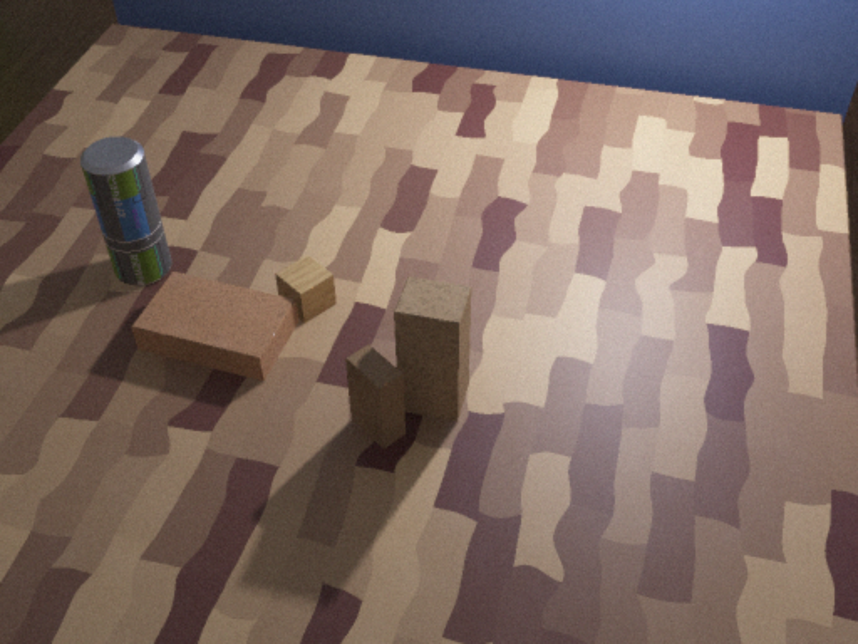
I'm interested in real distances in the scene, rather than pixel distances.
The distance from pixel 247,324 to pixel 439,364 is 18.5 centimetres.
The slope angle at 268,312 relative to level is 0 degrees.
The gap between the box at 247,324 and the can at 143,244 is 2.5 centimetres.
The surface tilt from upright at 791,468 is 90 degrees.
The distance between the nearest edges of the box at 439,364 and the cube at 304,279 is 11.0 centimetres.
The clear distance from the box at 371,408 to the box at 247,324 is 8.6 centimetres.
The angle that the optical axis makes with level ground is 45 degrees.
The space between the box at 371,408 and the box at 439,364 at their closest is 1.1 centimetres.
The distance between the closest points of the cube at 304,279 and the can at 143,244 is 11.4 centimetres.
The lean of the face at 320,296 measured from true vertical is 0 degrees.
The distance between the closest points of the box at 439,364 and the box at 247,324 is 11.5 centimetres.
